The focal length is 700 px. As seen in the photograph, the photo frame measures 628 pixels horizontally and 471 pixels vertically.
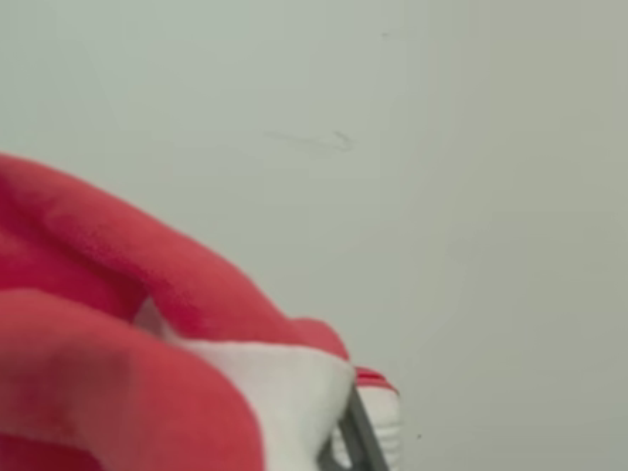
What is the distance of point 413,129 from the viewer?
64.9 centimetres

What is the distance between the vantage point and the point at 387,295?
0.64m

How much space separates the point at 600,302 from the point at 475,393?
0.18 meters

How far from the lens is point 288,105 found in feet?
1.97

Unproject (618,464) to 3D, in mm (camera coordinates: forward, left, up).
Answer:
(775, -355, -266)

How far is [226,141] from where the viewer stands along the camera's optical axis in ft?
1.89

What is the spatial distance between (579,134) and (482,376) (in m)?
0.27

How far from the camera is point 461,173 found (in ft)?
2.21

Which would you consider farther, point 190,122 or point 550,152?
point 550,152

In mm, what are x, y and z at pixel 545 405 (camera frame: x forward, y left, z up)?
(726, -248, -182)

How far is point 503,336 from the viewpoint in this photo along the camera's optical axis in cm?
69.9

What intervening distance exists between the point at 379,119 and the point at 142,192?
22.0 centimetres

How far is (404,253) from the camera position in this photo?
2.129 feet

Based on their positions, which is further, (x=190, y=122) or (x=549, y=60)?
(x=549, y=60)

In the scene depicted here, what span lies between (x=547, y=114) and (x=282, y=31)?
11.32 inches

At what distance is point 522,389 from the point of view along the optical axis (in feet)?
2.33

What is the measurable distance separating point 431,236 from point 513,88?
167mm

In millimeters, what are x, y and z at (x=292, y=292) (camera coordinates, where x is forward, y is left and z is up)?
(599, 19, -50)

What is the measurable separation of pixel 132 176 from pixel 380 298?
246mm

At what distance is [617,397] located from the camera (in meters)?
0.77
